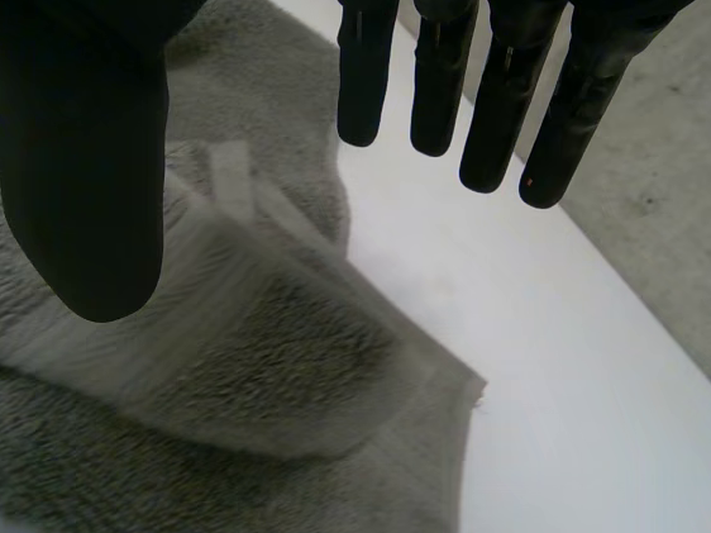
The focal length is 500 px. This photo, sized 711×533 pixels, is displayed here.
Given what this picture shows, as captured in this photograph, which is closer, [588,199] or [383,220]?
[383,220]

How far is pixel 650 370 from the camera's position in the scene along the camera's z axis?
1.558 ft

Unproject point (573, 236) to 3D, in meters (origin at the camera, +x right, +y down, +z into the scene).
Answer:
(0.253, -0.035, 0.578)

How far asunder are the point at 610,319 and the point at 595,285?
0.044m

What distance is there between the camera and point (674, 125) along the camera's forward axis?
53.2 centimetres

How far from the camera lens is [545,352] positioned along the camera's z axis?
1.245 ft

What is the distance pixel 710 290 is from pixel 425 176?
35.5 centimetres

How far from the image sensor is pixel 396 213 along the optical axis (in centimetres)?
37.5

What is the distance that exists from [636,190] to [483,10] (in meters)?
0.296

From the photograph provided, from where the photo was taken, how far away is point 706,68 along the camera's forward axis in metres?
0.508

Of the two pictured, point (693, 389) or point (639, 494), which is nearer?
point (639, 494)

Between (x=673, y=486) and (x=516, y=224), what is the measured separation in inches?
9.99

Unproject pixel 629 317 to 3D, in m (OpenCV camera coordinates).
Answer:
(0.290, 0.054, 0.525)

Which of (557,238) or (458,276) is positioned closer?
(458,276)

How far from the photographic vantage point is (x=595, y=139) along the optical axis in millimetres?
585

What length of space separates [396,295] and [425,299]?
0.083 ft

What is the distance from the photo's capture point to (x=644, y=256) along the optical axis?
571 millimetres

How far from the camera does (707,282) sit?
0.537m

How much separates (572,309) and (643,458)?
5.32 inches

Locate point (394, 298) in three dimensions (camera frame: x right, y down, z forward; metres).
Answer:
(0.025, 0.020, 0.318)

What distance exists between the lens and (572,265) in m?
0.517
